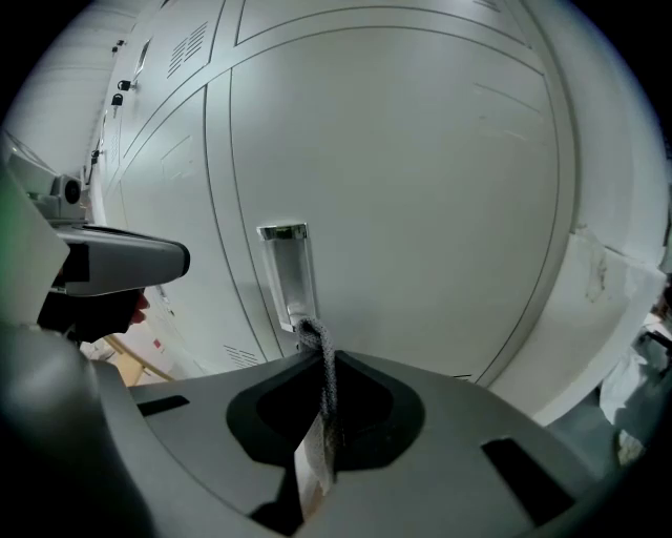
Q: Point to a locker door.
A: (420, 148)
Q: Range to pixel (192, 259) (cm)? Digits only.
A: 14.6
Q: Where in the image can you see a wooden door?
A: not found
